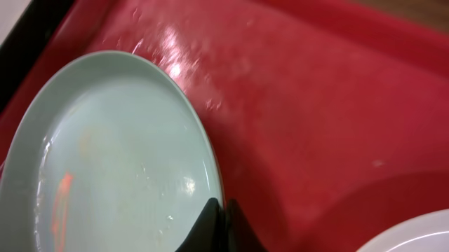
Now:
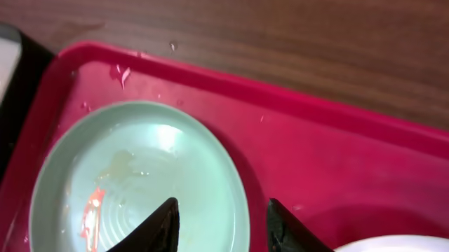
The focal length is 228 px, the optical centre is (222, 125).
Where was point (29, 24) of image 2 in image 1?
out of view
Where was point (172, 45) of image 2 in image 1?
out of view
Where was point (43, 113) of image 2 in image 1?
[86, 13]
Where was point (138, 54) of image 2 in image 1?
out of view
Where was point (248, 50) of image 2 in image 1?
out of view
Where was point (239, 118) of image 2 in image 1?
[314, 50]
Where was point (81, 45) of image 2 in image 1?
out of view
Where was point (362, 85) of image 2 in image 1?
out of view
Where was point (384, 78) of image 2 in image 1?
out of view
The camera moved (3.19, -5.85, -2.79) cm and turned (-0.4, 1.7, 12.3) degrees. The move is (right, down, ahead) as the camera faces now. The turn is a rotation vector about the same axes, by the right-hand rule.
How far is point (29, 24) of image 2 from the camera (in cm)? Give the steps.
Match in image 1: out of view, so can't triangulate
Depth by eye ~ 25.2 cm
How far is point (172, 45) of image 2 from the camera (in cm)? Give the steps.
Match in image 1: out of view, so can't triangulate
Depth by eye ~ 20.9 cm
